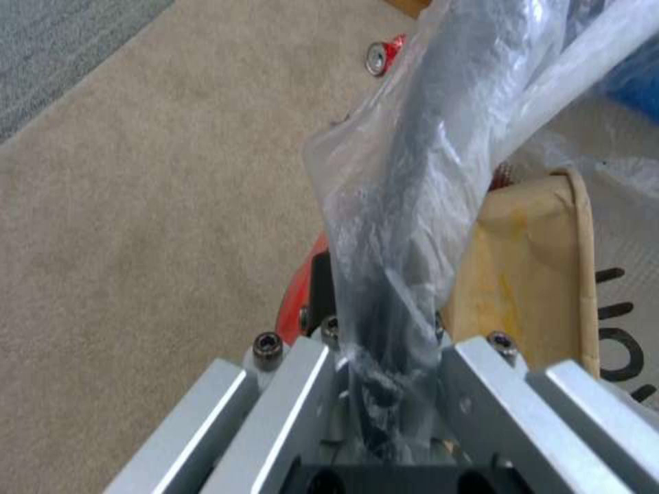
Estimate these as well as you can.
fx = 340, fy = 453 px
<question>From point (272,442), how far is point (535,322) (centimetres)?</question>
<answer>approx. 13.4 cm</answer>
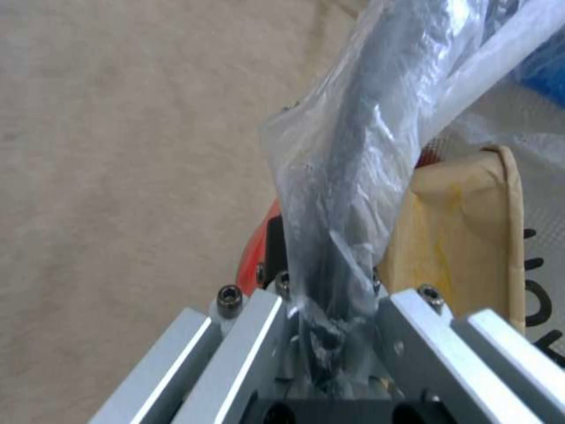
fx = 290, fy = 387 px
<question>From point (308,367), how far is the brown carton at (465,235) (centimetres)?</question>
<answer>approx. 10.0 cm</answer>
